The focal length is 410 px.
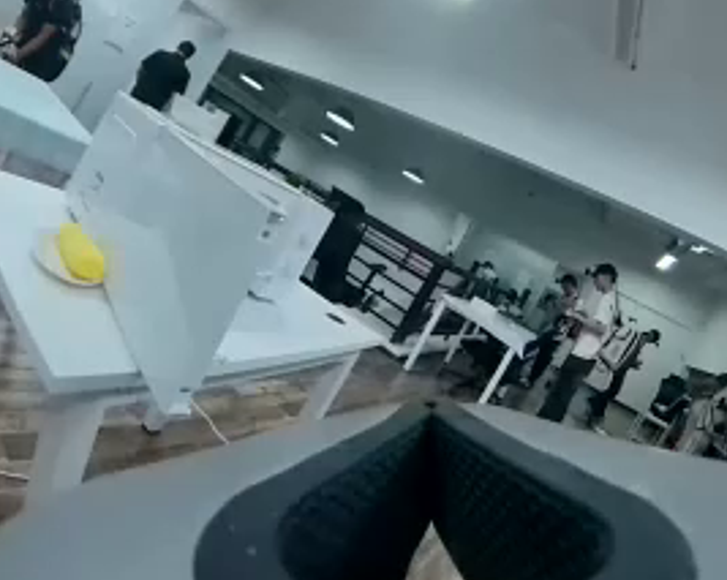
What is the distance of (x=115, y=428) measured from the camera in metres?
1.357

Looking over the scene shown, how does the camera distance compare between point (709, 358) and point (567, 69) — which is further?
point (709, 358)

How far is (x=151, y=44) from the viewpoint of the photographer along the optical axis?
15.121 feet

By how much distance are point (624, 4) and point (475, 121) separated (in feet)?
5.847

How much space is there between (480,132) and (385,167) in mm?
2212

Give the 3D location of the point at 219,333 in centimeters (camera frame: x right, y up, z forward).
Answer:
(-14.3, -4.5, 41.3)

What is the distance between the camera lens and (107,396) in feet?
1.548

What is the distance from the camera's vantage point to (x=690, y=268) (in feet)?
15.618

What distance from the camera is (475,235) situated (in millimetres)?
5637

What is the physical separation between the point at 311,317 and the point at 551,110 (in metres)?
3.435

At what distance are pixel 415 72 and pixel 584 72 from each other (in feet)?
5.940

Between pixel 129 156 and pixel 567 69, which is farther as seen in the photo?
pixel 567 69

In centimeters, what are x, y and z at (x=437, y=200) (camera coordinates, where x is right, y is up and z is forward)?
(100.2, 122.8, 548.5)

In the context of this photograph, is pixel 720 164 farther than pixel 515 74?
No

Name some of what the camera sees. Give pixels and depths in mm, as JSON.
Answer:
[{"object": "door", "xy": [200, 238], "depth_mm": 454}]

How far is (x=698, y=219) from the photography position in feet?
9.106

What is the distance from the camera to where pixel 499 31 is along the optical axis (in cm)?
352.2

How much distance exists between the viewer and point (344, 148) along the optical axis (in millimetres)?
5911
